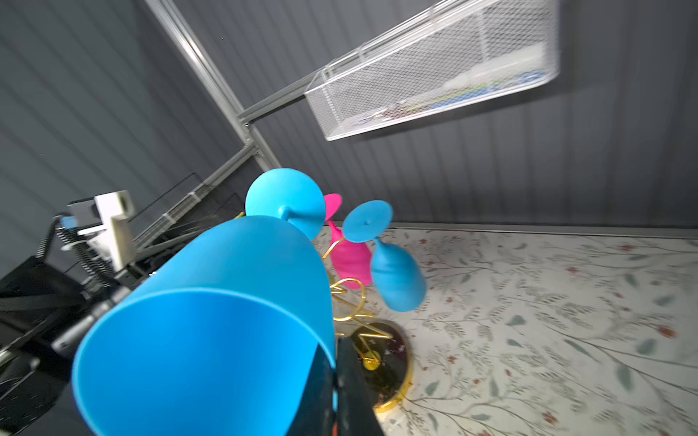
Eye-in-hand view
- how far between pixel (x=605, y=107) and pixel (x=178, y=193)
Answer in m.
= 0.958
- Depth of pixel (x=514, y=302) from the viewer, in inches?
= 18.2
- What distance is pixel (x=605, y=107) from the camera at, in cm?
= 38.5
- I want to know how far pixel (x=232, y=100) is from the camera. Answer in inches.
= 32.1
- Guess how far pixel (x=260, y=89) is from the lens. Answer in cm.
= 73.7
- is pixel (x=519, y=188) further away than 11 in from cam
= Yes
